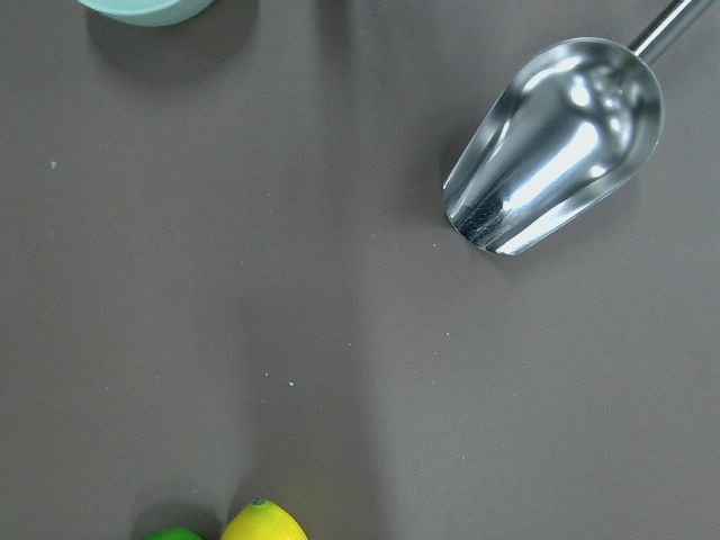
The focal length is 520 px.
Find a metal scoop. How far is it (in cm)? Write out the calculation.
Location: (550, 147)
Edge pixels: (530, 61), (638, 170)
Size in the image = √((638 − 530)² + (170 − 61)²) = 153 px
Real size ≈ 9.6 cm
Depth = focal length × real size ÷ size in the image = 520 × 9.6 ÷ 153 = 32.6 cm
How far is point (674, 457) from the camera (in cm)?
35.0
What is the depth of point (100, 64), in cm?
39.6
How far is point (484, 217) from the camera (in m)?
0.35
